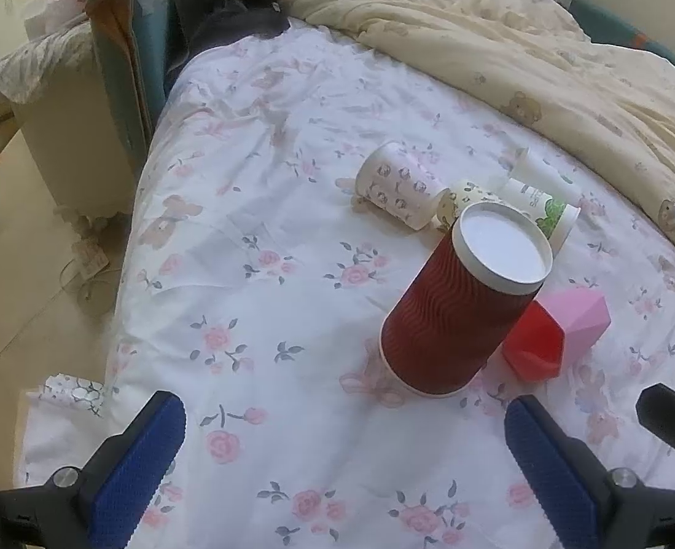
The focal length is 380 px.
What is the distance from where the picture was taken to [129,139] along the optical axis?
47.9 cm

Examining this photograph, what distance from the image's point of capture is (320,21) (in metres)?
0.749

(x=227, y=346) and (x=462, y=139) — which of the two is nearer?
(x=227, y=346)

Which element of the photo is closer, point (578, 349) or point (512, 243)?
point (512, 243)

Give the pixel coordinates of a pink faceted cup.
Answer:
[572, 321]

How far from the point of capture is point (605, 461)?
0.213 meters

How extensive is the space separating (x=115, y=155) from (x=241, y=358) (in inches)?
26.97

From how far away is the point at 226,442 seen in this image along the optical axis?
0.676ft

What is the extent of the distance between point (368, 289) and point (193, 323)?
14.3 cm

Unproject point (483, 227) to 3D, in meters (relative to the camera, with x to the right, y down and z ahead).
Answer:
(0.078, -0.026, 0.192)

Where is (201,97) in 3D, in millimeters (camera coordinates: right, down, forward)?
(-188, -245, 458)

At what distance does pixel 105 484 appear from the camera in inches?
2.40

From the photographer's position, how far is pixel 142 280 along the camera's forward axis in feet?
0.900

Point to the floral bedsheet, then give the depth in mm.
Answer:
[280, 324], 279 mm

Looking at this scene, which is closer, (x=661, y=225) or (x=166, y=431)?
(x=166, y=431)

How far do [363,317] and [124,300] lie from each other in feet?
0.636

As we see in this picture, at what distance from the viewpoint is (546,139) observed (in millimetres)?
505

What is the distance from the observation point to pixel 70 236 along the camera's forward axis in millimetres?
910

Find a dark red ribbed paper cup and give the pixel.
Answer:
(456, 312)

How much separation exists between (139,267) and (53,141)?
2.091 feet
